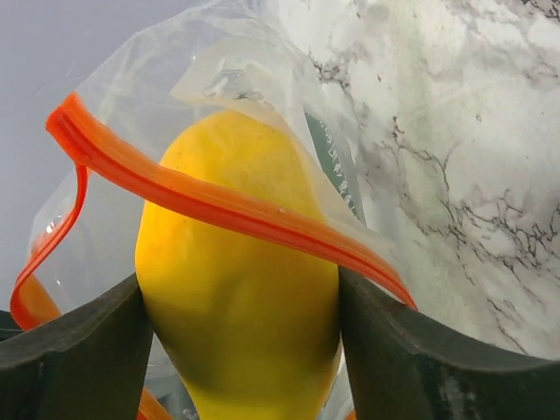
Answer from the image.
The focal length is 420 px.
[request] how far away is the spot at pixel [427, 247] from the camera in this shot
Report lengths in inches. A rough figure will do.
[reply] ~10 inches.
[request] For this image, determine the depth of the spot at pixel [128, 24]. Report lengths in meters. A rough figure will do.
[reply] ~0.45 meters.
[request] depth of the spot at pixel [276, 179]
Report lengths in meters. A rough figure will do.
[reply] ~0.11 meters.
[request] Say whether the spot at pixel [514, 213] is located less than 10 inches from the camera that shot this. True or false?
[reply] True.
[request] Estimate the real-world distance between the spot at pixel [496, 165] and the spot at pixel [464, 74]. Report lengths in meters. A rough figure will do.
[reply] ~0.05 meters.
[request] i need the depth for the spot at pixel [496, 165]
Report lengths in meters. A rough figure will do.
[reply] ~0.20 meters.
